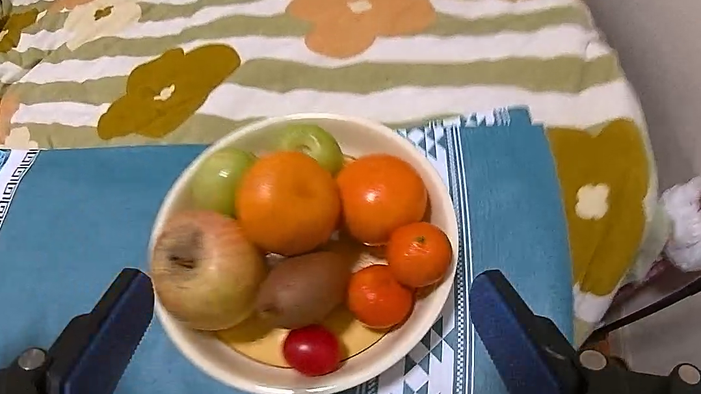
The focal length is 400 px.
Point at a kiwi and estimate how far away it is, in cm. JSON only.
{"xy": [302, 290], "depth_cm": 19.1}
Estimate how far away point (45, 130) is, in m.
0.74
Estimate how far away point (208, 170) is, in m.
0.26
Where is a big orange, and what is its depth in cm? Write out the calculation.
Pixel: (287, 200)
Opposite edges: (248, 169), (327, 240)
Apparent span = √((327 − 248)² + (240 − 169)²) = 106 px
Actual span ≈ 5.8 cm
Depth = focal length × actual span ÷ apparent span = 400 × 5.8 ÷ 106 = 21.9 cm
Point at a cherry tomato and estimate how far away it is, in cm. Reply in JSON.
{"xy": [309, 350], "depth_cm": 20.0}
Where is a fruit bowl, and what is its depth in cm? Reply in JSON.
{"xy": [226, 355], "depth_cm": 21.7}
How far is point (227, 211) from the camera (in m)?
0.25
